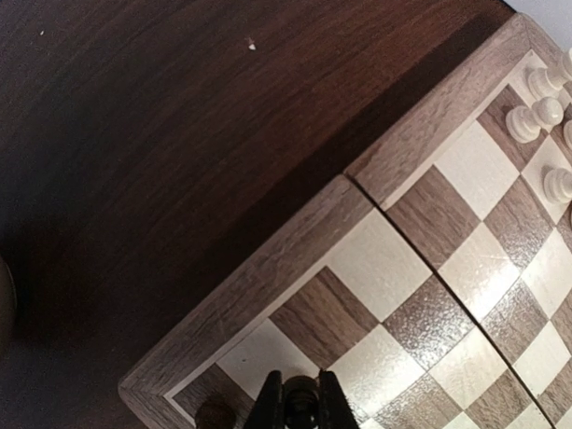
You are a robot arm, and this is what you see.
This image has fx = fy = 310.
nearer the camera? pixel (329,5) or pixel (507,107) Pretty sure it's pixel (507,107).
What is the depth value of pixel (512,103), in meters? It's roughly 0.109 m from the lens.
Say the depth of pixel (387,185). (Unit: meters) 0.112 m from the camera.
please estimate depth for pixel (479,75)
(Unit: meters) The depth is 0.111 m.
